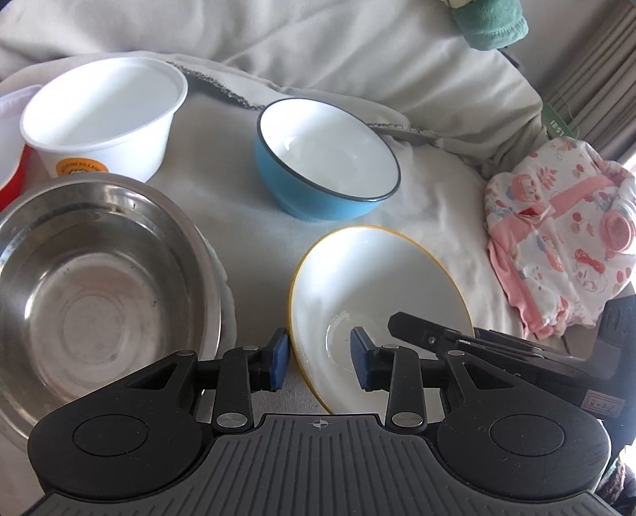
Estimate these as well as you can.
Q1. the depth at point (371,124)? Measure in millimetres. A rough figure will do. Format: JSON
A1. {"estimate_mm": 406}

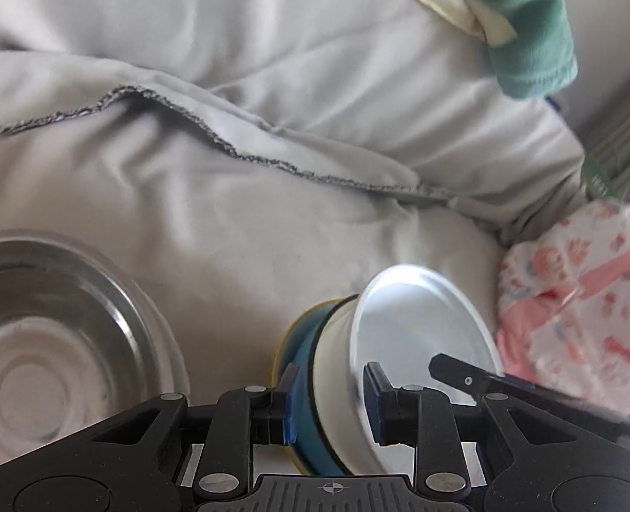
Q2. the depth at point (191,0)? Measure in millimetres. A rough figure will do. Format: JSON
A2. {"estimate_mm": 341}

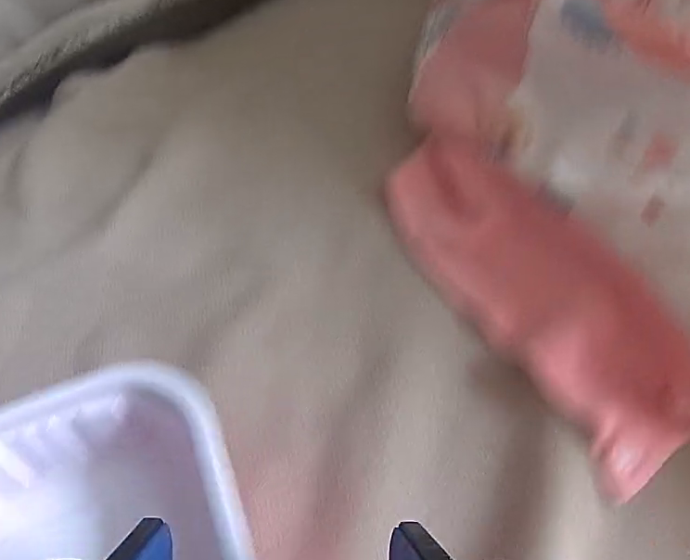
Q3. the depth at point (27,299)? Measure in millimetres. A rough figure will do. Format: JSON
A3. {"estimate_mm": 278}

